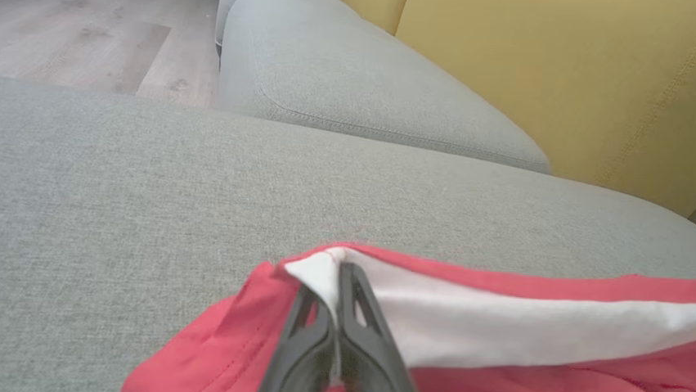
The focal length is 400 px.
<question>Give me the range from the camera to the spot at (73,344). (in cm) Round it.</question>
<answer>About 13 cm.</answer>
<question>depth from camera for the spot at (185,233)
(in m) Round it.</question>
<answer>It's roughly 0.19 m from the lens.</answer>
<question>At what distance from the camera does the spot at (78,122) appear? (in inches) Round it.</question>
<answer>I'd say 10 in.</answer>
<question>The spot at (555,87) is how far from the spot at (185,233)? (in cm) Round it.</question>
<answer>Best guess: 84 cm.</answer>
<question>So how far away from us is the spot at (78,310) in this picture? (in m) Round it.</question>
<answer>Somewhere near 0.14 m.</answer>
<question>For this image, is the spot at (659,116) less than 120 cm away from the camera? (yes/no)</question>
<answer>yes</answer>
